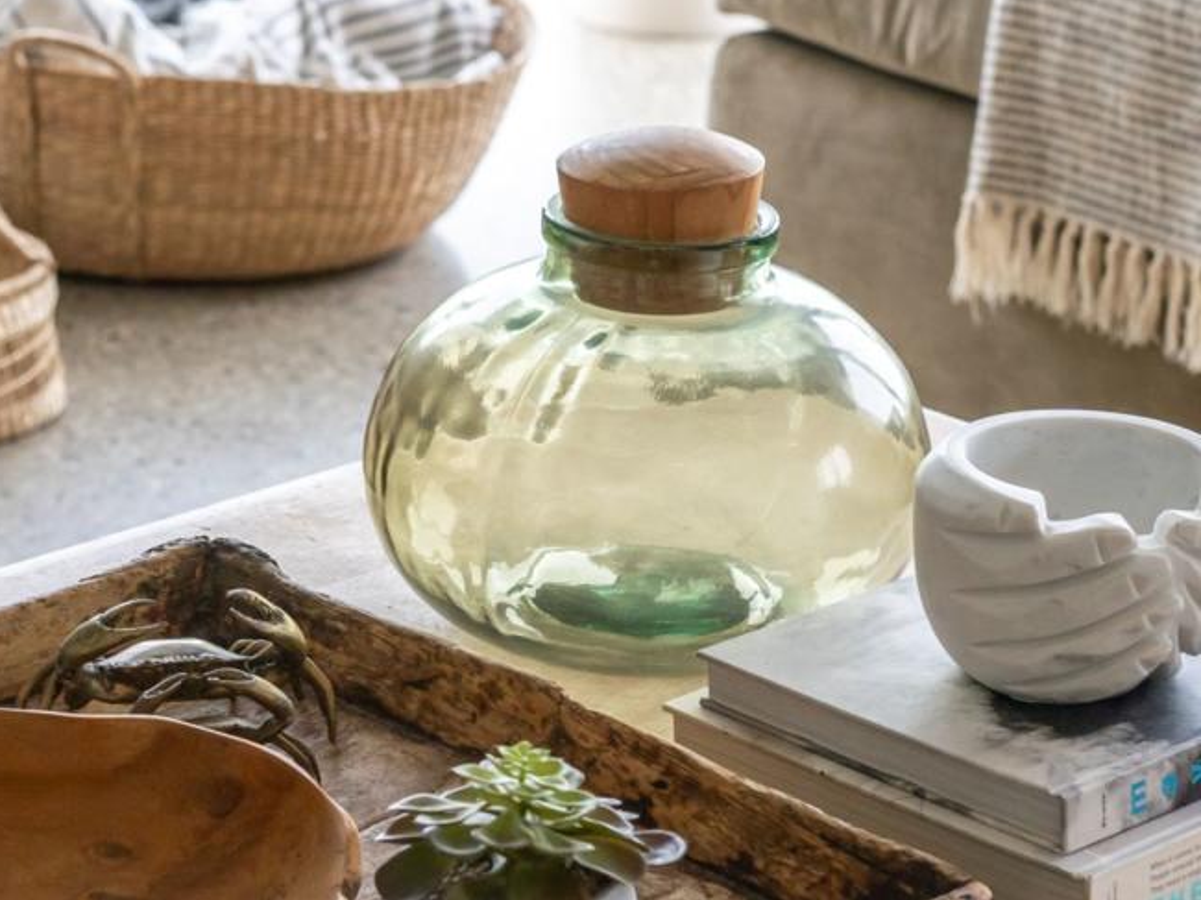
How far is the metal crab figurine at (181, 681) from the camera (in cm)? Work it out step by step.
Endpoints: (41, 667), (335, 741)
Actual size ≈ 14.4 cm
Size in the image = √((335 - 41)² + (741 - 667)²) = 303 px
Focal length ≈ 5050 px
Distance from the camera = focal length · actual size / size in the image = 5050 · 14.4 / 303 = 240.0 cm
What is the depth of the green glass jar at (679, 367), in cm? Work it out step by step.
Endpoints: (363, 437), (928, 437)
Actual size ≈ 28.4 cm
Size in the image = 928 - 363 = 565 px
Distance from the camera = focal length · actual size / size in the image = 5050 · 28.4 / 565 = 253.8 cm
